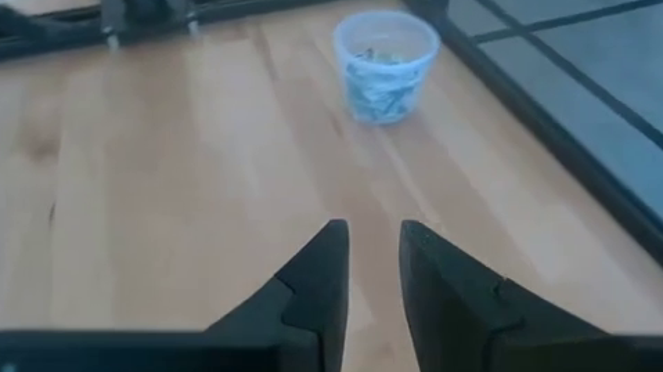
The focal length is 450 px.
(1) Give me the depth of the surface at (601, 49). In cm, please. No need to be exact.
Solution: 207
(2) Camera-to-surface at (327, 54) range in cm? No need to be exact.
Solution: 58
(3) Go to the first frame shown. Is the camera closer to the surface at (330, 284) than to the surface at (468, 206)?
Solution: Yep
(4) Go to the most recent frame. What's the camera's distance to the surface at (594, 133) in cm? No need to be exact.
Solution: 169
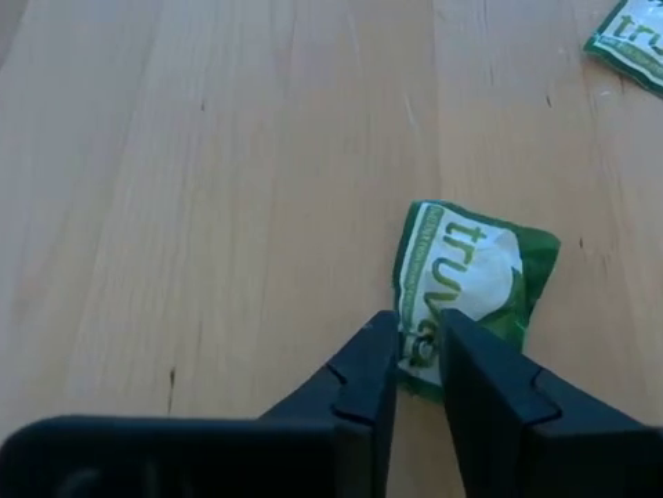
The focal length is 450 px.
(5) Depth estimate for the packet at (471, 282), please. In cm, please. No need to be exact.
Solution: 11
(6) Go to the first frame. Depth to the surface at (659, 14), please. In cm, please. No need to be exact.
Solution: 228
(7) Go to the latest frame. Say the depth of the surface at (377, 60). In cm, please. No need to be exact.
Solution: 14
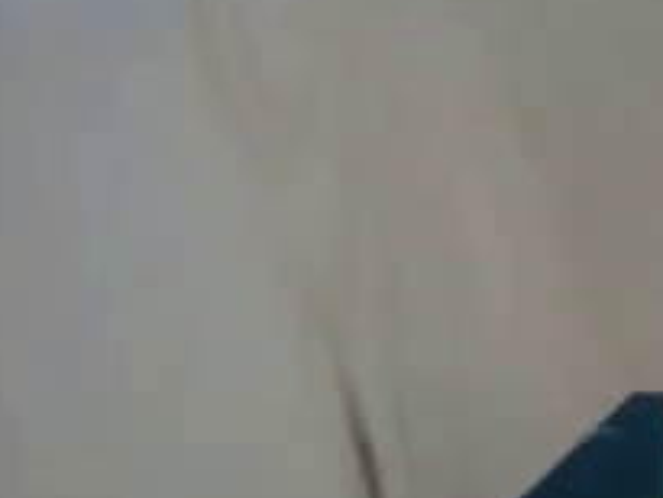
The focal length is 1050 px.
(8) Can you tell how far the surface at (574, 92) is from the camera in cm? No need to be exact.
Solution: 17
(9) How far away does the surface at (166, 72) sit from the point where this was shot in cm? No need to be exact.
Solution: 19
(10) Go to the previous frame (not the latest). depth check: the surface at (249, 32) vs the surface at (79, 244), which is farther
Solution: surface at (249, 32)
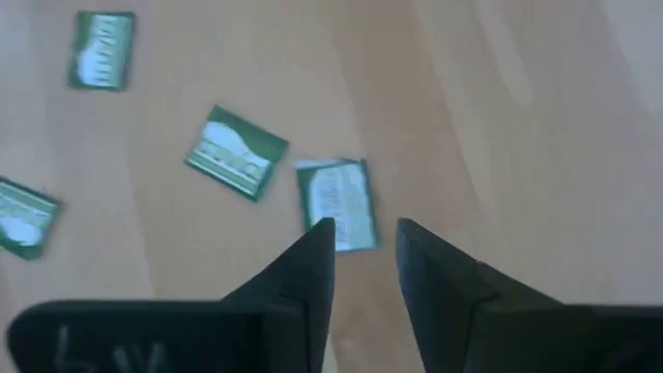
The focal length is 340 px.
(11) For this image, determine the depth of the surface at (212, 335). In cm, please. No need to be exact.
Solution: 3
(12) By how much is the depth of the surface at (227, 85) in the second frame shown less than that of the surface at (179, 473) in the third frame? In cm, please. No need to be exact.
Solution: 3
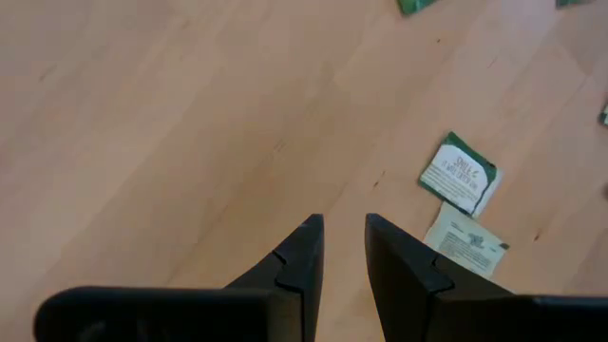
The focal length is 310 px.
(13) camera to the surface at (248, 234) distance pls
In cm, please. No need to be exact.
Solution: 17
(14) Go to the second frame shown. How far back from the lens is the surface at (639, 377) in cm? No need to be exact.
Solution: 10
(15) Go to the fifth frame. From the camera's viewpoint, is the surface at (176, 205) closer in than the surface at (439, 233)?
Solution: Yep
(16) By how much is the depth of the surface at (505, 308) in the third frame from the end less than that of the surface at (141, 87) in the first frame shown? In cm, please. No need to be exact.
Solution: 37
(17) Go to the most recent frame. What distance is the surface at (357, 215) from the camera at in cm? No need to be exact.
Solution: 18
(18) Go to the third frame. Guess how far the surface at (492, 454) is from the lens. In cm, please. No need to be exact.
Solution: 16
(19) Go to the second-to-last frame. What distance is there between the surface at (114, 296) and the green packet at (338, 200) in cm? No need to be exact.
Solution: 14
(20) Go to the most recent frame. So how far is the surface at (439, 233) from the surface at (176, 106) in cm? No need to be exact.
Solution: 17
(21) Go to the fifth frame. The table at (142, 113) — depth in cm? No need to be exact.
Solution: 15
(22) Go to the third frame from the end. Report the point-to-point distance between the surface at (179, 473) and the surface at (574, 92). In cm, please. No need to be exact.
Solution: 9
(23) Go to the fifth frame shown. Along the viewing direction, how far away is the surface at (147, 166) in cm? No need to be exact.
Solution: 15
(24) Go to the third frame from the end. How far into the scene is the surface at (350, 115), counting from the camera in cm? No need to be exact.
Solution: 18
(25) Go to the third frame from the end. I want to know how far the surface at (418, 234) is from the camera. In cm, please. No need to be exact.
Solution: 17
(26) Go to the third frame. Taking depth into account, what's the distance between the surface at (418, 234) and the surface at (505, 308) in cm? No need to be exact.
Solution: 2
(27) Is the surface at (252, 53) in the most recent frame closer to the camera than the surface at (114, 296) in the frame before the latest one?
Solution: Yep
